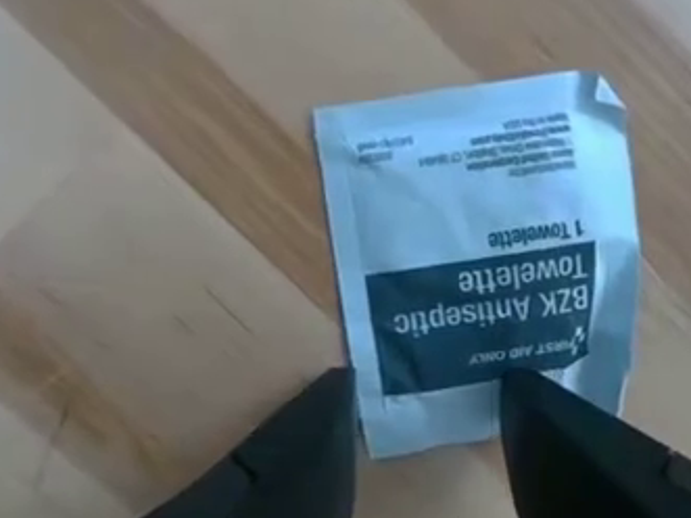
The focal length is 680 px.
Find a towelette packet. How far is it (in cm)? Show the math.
Location: (485, 253)
Edge pixels: (338, 285), (639, 238)
Size in the image = √((639 − 338)² + (285 − 238)²) = 305 px
Actual size ≈ 4.3 cm
Depth = focal length × actual size ÷ size in the image = 680 × 4.3 ÷ 305 = 9.6 cm
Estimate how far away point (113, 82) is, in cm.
8.1
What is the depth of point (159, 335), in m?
0.09
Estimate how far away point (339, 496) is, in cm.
8.5
